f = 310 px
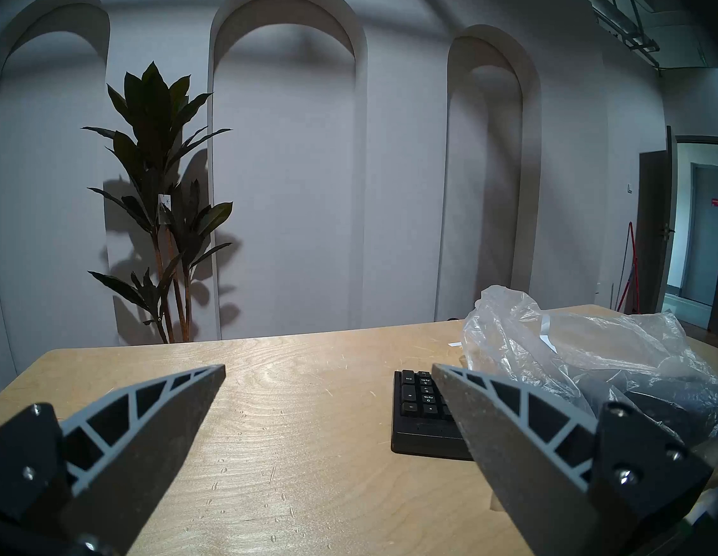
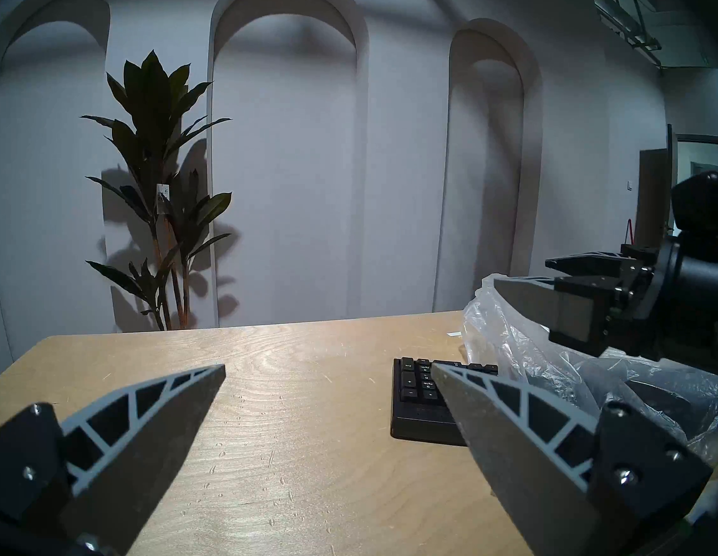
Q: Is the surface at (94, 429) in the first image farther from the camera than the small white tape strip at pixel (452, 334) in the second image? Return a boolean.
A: False
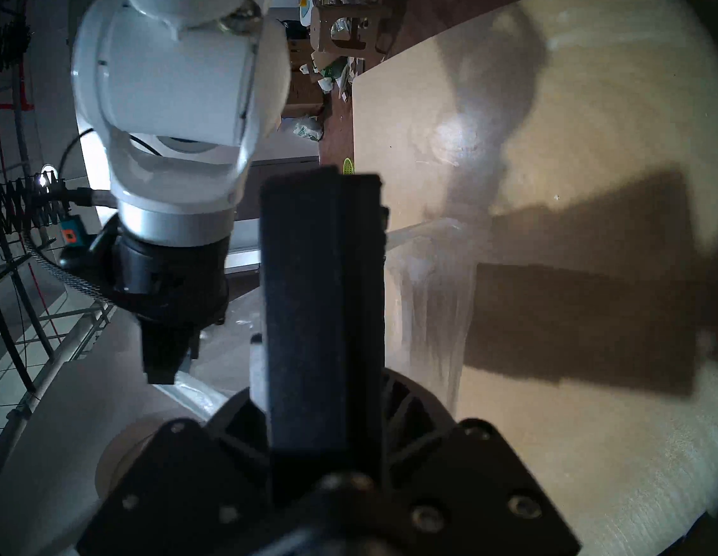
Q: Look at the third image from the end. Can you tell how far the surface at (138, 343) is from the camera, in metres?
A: 1.41
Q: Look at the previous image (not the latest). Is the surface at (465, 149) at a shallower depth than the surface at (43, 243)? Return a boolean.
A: False
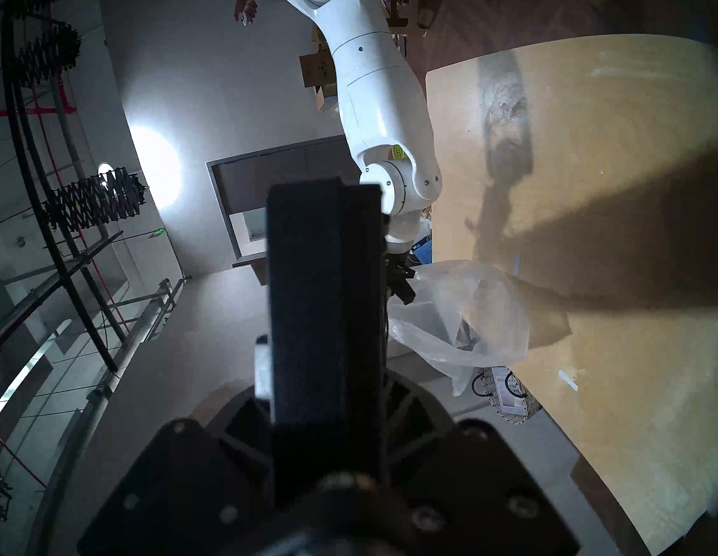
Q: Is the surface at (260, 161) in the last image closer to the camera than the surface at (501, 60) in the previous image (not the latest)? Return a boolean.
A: False
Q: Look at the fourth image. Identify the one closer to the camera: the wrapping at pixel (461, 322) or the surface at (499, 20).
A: wrapping at pixel (461, 322)
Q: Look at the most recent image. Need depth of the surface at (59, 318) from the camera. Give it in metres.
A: 3.68
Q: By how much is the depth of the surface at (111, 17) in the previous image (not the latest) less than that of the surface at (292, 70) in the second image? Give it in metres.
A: 1.46
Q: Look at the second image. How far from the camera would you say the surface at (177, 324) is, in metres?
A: 1.43
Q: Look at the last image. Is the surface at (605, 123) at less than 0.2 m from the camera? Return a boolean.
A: False
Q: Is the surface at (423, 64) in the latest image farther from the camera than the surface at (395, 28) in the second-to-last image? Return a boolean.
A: True
